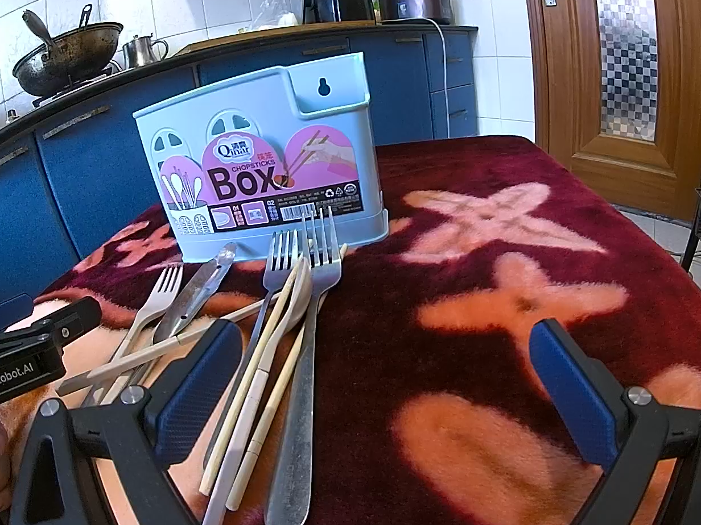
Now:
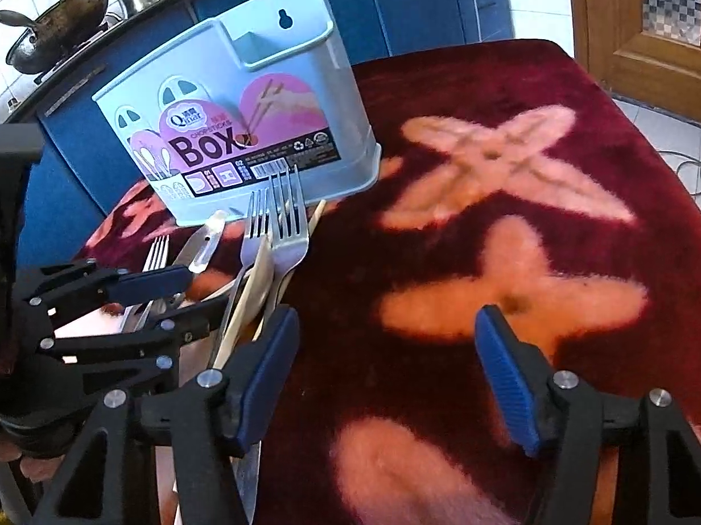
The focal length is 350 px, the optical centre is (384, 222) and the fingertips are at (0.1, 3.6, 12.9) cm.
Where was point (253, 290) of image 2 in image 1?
[298, 301]
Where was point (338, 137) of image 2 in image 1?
[365, 190]
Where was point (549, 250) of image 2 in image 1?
[547, 271]
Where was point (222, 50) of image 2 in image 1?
[283, 95]
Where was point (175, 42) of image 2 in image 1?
[239, 80]
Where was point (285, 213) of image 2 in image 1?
[317, 246]
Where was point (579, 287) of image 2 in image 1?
[575, 290]
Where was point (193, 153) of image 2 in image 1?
[228, 186]
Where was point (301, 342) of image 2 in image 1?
[346, 346]
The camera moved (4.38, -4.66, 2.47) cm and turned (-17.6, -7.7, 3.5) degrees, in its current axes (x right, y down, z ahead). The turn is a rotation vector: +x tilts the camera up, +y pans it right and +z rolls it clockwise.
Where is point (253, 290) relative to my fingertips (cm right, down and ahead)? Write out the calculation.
Match in image 1: (298, 301)
Lens distortion: small
Corrected for the turn = (298, 301) rotated by (17.6, 7.7, -3.5) degrees = (350, 195)
Disparity in x = 350 - 253 = 97 px
Pixels from centre = 350 - 384 = -34 px
Depth = (focal length * move right - pixels from centre * move ahead) / disparity = (350 * 4.38 - (-34) * 2.47) / 97 = (1533 - (-83.98)) / 97 = 1616.98 / 97 = 16.7 cm
Right of the camera ≈ -6.6 cm
Down from the camera ≈ 3.4 cm
Offset = (right, down, depth) - fingertips = (-6.6, 3.4, 16.7) - (0.1, 3.6, 12.9) = (-6.7, -0.2, 3.8) cm
Would closing now pinch that exact spot? no
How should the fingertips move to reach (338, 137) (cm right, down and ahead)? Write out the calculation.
Match in image 1: (365, 190)
Lens distortion: small
Corrected for the turn = (365, 190) rotated by (17.6, 7.7, -3.5) degrees = (407, 74)
Disparity in x = 407 - 338 = 69 px
Pixels from centre = 407 - 384 = 23 px
Depth = (focal length * move right - pixels from centre * move ahead) / disparity = (350 * 4.38 - 23 * 2.47) / 69 = (1533 - 56.81) / 69 = 1476.19 / 69 = 21.4 cm
Right of the camera = (x - centre x) * depth / focal length = (338 - 384) * 21.4 / 350 = -2.8 cm
Down from the camera = (y - centre y) * depth / focal length = (137 - 222) * 21.4 / 350 = -5.2 cm
Offset = (right, down, depth) - fingertips = (-2.8, -5.2, 21.4) - (0.1, 3.6, 12.9) = (-2.9, -8.8, 8.5) cm
Would closing now pinch that exact spot? no
